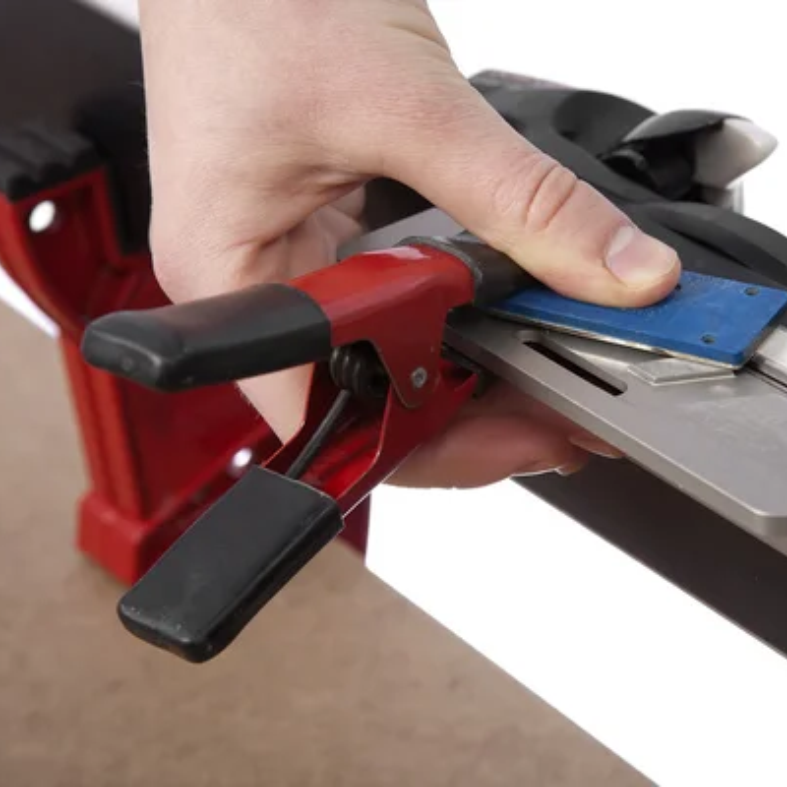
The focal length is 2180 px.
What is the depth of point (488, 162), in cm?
48.9
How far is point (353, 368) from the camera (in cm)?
45.4
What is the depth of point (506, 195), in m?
0.484
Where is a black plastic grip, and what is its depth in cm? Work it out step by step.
Position in the image: (211, 339)
Edges: (81, 353), (329, 325)
Span in the image = √((329 − 81)² + (353 − 325)²) = 250 px
Real span ≈ 4.7 cm
Distance from the camera = focal length × real span / span in the image = 2180 × 4.7 / 250 = 41.0 cm
